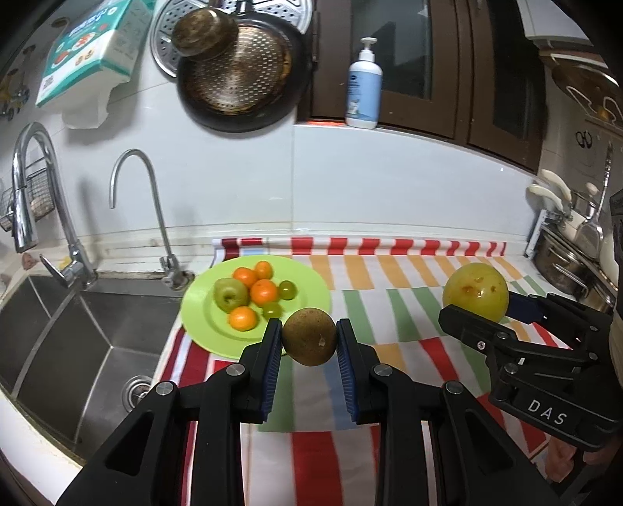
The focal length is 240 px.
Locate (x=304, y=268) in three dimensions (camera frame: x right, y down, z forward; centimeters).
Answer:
(-0.7, 0.6, 40.4)

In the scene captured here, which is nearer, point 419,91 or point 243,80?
point 243,80

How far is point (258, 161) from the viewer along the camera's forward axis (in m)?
0.389

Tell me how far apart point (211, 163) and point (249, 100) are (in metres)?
0.141

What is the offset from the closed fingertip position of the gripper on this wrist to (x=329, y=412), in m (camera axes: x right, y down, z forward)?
(0.022, 0.120, 0.085)

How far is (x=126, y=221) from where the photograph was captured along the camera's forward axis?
421mm

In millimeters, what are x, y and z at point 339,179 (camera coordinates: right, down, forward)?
(56, -156, 418)

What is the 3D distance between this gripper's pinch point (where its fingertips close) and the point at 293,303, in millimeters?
222

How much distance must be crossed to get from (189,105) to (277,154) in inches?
7.20

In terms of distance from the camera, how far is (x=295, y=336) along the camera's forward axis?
0.353 feet

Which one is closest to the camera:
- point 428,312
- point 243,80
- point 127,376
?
point 127,376

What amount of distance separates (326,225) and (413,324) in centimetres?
25.1

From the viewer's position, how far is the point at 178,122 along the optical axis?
327 millimetres

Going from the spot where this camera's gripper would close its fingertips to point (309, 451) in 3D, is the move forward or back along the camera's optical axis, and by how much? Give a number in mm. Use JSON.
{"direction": "forward", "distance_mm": 47}

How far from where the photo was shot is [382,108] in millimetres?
399

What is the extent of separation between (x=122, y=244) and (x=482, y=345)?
0.637m

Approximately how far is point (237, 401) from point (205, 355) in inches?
9.43

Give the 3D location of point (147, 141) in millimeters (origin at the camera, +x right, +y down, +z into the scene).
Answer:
(-307, -236, 335)

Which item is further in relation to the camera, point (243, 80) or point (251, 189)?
point (251, 189)

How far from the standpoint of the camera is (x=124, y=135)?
31.5cm

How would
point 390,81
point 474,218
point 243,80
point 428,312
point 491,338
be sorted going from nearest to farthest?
point 491,338 → point 243,80 → point 428,312 → point 390,81 → point 474,218

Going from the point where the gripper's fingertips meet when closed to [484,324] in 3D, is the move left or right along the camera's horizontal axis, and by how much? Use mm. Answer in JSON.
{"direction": "right", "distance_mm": 99}

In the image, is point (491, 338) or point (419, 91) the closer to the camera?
point (491, 338)

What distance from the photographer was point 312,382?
247 mm

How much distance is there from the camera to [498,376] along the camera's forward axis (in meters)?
0.073

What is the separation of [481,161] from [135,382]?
743mm

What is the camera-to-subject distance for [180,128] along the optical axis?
0.334 meters
